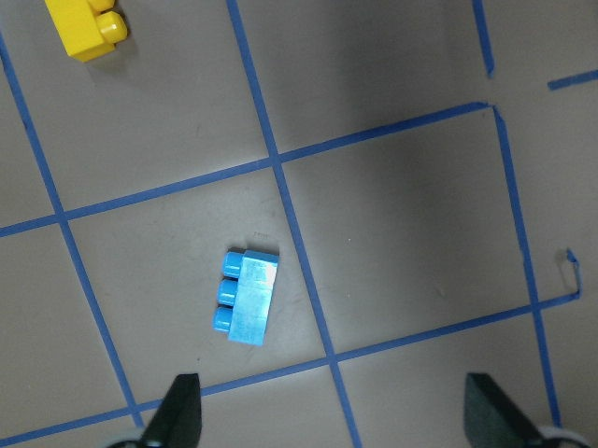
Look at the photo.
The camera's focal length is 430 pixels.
Relative to where the gripper currently aims, the yellow block at pixel column 90, row 32 lies 20.6 cm to the left and 20.9 cm up.
The distance from the fingertips to the blue block at pixel column 246, row 296 is 29.9 cm.
To be level with the yellow block at pixel column 90, row 32, the gripper must still advance 25.6 cm.
